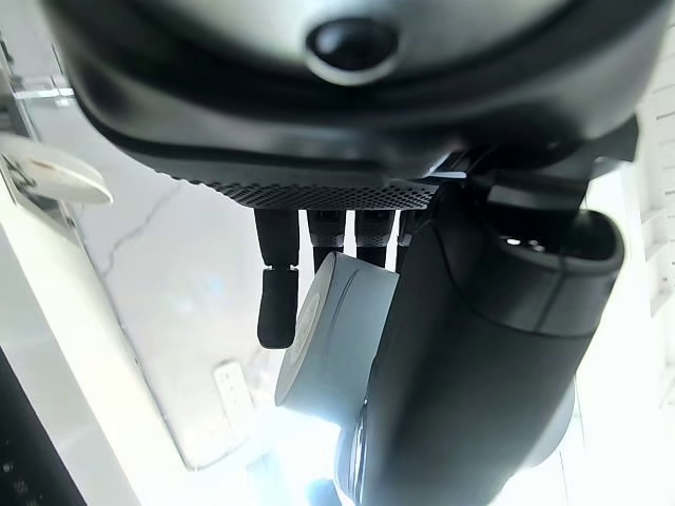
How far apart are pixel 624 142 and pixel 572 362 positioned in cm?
4.0

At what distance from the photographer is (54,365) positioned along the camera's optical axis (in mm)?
295

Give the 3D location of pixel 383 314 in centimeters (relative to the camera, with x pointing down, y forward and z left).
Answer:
(1.9, 12.5, -1.2)

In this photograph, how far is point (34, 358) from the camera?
29.0cm

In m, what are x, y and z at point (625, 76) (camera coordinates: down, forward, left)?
(-0.027, 0.045, -0.039)

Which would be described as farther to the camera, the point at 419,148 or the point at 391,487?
the point at 391,487

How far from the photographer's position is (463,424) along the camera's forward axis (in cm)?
7.2

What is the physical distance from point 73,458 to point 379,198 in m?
0.407

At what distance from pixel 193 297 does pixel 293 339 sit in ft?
2.574

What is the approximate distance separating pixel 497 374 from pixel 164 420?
3.063 ft

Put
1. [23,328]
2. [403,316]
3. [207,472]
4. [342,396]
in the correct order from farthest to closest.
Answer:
1. [207,472]
2. [23,328]
3. [342,396]
4. [403,316]

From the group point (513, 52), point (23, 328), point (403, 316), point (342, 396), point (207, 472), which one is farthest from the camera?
point (207, 472)

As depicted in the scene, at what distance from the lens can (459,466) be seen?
0.076 meters

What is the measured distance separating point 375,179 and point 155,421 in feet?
2.545

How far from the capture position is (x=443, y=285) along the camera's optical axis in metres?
0.065

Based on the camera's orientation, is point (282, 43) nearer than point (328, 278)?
Yes

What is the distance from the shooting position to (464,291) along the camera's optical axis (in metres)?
0.061

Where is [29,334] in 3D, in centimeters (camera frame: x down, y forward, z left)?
(6.1, 28.7, 29.2)

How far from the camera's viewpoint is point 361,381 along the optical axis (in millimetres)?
115

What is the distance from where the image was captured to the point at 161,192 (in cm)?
77.9

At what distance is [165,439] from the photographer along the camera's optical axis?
26.84 inches

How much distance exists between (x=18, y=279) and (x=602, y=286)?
1.331 feet

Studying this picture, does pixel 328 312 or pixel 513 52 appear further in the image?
pixel 328 312
